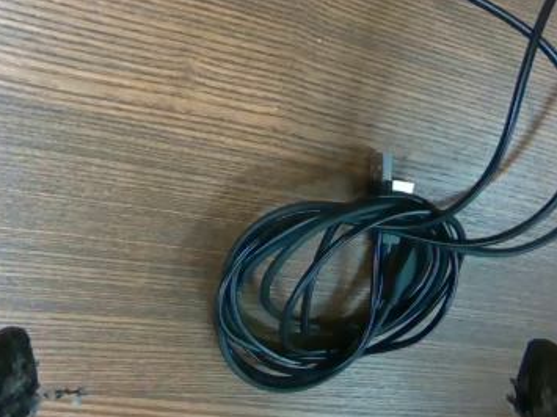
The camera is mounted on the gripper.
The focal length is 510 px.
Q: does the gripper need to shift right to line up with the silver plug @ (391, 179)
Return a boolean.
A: True
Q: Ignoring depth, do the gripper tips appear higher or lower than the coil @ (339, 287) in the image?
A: The gripper tips are lower in the image.
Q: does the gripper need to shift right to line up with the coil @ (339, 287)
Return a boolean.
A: True
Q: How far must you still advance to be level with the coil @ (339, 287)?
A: Around 12.3 cm to go.
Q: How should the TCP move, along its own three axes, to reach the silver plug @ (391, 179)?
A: It's 5.0 cm to the right, 3.0 cm down and 13.9 cm forward in the gripper's frame.
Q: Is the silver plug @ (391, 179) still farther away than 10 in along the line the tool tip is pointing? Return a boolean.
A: False
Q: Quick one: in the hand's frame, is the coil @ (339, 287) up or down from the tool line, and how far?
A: The TCP, moving up or down in the gripper's frame to center on the coil @ (339, 287), needs to go 7.9 cm down.
